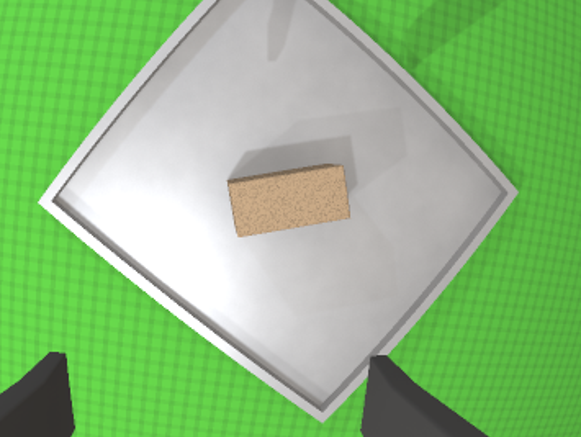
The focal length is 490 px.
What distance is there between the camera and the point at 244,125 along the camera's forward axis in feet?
1.212

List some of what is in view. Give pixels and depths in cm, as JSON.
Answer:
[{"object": "box", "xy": [288, 198], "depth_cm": 33.1}, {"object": "tray", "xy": [265, 113], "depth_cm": 37.1}]

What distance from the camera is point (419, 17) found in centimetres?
38.3

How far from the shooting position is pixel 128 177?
36.0 cm

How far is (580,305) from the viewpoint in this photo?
45.0 centimetres

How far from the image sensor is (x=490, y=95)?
0.402m
